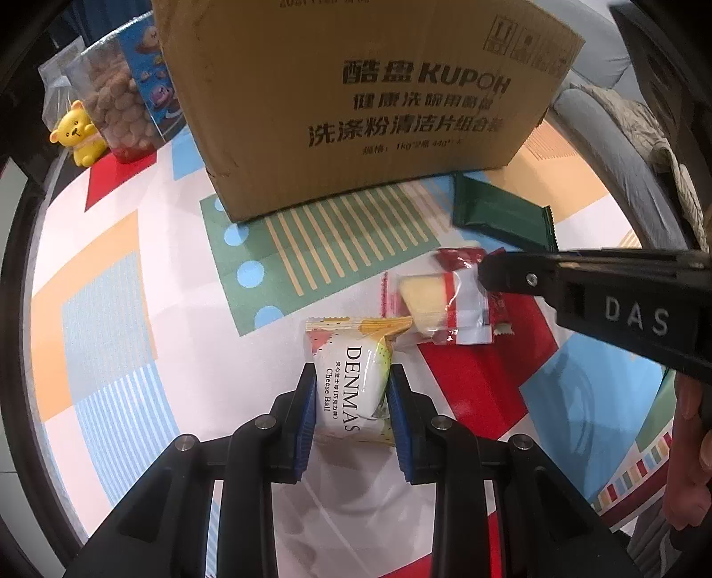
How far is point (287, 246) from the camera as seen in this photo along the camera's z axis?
0.524 feet

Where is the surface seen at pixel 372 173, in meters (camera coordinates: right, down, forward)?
(0.013, -0.081, 0.160)

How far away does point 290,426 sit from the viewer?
0.253 ft

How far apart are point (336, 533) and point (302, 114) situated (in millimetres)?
213

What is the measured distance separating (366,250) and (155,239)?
149 millimetres

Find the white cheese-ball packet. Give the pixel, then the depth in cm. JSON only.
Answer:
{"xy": [352, 383], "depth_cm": 10.1}

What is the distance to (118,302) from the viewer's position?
0.14m

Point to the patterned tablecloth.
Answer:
(111,311)

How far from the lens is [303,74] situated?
0.08m

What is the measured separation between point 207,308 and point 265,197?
73mm

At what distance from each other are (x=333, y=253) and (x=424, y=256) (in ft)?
0.18

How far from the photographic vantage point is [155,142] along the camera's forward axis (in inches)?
6.91

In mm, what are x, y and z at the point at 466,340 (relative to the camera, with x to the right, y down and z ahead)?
(58, 20, 131)

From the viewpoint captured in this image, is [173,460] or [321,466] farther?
[321,466]

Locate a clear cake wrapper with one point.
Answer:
[438, 307]

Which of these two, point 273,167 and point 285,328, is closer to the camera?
point 273,167

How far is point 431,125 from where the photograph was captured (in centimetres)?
13.0

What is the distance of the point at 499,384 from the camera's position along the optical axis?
144 millimetres

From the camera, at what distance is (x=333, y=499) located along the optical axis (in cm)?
11.9

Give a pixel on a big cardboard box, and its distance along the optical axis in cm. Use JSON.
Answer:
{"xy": [356, 89], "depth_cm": 9.5}
